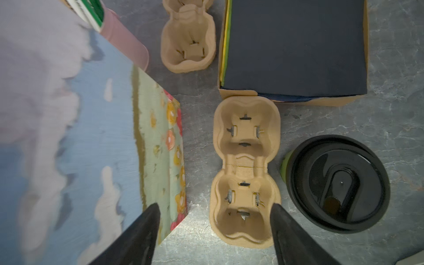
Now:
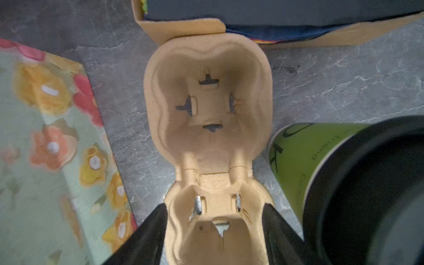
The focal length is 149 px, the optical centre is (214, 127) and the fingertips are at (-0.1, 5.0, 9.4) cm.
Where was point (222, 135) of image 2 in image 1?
[250, 148]
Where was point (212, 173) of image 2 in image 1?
[243, 166]
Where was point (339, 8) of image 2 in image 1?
[315, 89]
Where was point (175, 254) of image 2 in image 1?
[214, 217]
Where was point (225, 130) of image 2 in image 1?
[252, 146]
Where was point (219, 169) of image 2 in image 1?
[247, 165]
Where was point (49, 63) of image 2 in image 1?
[173, 102]
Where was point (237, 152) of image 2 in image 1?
[259, 158]
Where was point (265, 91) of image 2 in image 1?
[276, 125]
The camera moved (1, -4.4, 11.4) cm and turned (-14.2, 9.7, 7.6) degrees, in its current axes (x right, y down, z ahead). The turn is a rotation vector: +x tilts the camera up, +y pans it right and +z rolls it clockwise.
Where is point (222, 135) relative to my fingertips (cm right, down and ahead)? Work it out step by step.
Same point in image 1: (250, 148)
Lens distortion: small, but non-square pixels can throw off triangulation
Depth ≈ 15.6 cm
Right of the camera ≈ 0.9 cm
Down from the camera ≈ 0.7 cm
From the fingertips = (right, down, depth) - fingertips = (0.9, 0.7, 15.6) - (-0.1, 5.0, 9.4) = (1.0, -4.3, 6.2) cm
Between the fingers? no
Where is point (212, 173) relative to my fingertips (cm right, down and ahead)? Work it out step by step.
Same point in image 1: (243, 166)
Lens distortion: small
Corrected for the turn = (243, 166) rotated by (14.2, -9.7, -7.6) degrees = (219, 126)
Shift in y = 126 - 173 = -47 px
Pixels from centre = 126 - 127 = -1 px
Depth = (focal length * move down - pixels from centre * move ahead) / shift = (149 * (-4.4) - (-1) * 11.4) / (-47) = (-655.6 - (-11.4)) / (-47) = -644.2 / (-47) = 13.7 cm
Right of the camera ≈ -0.2 cm
Down from the camera ≈ 4.0 cm
From the fingertips = (right, down, depth) - fingertips = (-0.2, 4.0, 13.7) - (-0.1, 5.0, 9.4) = (-0.1, -1.0, 4.3) cm
Between the fingers? no
